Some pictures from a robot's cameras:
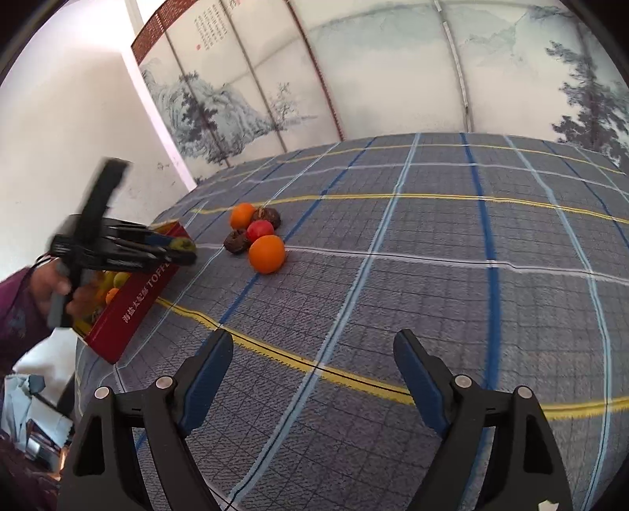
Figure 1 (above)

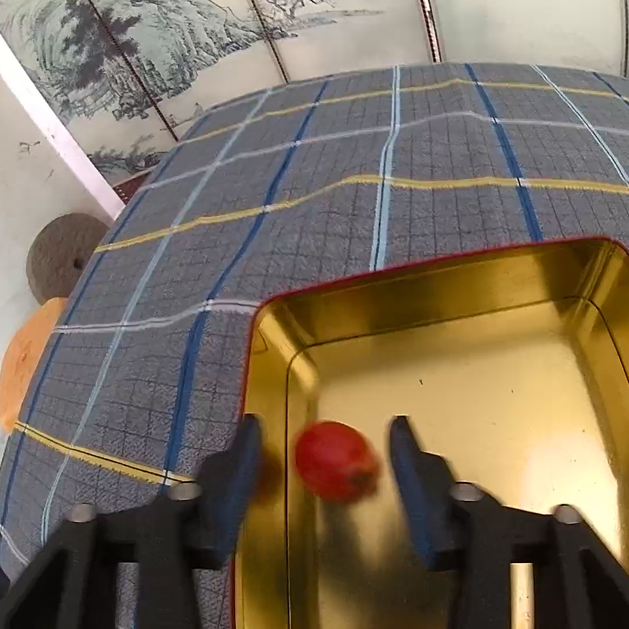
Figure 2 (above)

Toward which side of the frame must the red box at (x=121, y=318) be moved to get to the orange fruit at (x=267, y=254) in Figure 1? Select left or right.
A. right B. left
A.
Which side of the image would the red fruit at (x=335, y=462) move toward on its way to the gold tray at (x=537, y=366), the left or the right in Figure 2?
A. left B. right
B.
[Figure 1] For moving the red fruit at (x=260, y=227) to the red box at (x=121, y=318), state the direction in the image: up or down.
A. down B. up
A.
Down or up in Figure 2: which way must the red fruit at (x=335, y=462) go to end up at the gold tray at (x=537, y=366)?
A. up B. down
A.
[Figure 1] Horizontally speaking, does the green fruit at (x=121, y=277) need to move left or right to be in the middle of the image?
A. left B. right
B.
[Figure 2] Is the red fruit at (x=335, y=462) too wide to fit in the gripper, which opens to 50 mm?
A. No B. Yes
A.
